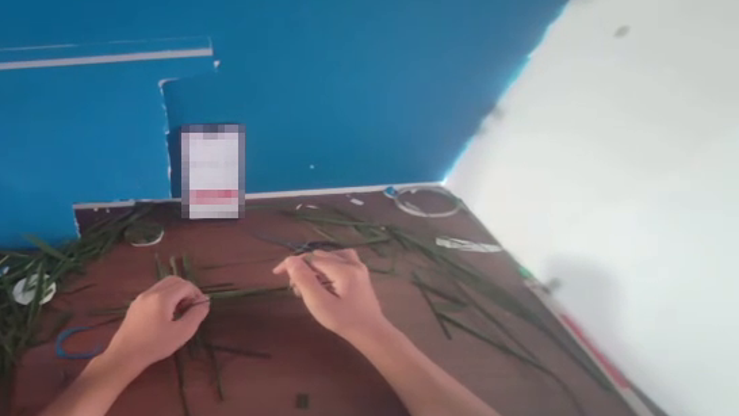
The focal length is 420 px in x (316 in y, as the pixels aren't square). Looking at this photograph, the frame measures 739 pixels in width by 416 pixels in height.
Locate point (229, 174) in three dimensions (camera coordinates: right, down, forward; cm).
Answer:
(-16.7, -6.4, 54.9)

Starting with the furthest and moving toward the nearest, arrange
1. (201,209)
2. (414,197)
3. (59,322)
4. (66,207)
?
(414,197), (201,209), (66,207), (59,322)

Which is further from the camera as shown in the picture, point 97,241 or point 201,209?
point 201,209

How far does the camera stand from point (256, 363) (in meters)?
0.398

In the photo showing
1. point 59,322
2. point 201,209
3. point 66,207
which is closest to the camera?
point 59,322

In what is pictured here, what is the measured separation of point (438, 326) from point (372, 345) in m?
0.132

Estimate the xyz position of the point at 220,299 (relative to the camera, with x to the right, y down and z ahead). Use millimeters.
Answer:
(-152, 133, 455)

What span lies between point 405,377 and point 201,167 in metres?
0.381

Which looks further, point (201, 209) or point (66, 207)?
point (201, 209)

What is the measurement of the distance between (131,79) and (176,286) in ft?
0.969

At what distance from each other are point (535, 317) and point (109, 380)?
0.457 metres

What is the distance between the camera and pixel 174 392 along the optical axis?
13.61 inches

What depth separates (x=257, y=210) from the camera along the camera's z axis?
0.607m

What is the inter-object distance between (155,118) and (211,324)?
313 millimetres

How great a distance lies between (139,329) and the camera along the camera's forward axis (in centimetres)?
33.8

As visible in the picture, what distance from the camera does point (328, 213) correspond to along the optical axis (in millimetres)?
650

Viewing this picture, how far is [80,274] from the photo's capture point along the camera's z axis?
0.434 meters

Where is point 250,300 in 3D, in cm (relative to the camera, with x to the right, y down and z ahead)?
(-12.0, 13.4, 46.9)

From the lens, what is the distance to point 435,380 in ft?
1.283

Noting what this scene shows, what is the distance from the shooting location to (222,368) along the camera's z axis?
0.383m

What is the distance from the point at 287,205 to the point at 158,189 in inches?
8.17

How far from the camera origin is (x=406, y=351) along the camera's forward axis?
0.404m
